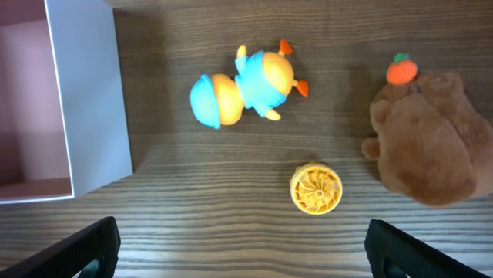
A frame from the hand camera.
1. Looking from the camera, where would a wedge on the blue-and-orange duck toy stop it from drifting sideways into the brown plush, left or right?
right
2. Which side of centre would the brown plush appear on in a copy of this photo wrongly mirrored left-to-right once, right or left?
left
